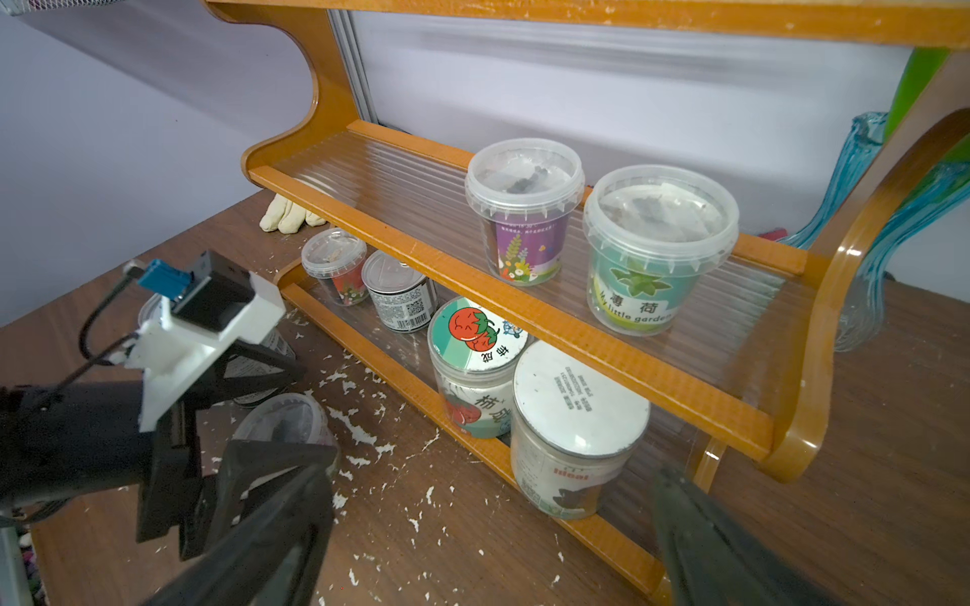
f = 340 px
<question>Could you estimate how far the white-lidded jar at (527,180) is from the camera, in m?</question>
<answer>0.196 m from the camera.</answer>
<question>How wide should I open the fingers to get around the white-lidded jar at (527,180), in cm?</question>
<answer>roughly 6.0 cm</answer>
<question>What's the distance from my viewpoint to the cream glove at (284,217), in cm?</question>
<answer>I'd estimate 56.5 cm.</answer>
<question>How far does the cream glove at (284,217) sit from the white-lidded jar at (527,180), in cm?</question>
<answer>Somewhere around 51.8 cm.</answer>
